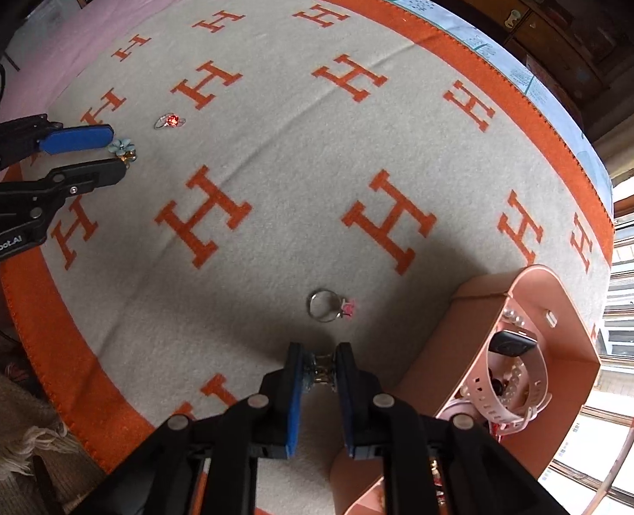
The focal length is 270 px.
The distance from the camera to the pink-strapped watch at (x=512, y=344) is 118 millimetres.
By my estimate, the pink stone at (x=329, y=306) is 135 millimetres from the camera.
Pixel (x=371, y=335) lies at a distance from the pink stone at (x=329, y=306) of about 28 millimetres.
From where the picture was taken, pixel (x=161, y=224) is about 137 millimetres away.
In this image, the depth of pixel (x=374, y=116) is roughly 160 millimetres.
The estimated depth of pixel (x=393, y=240) from the camera is 144 millimetres.
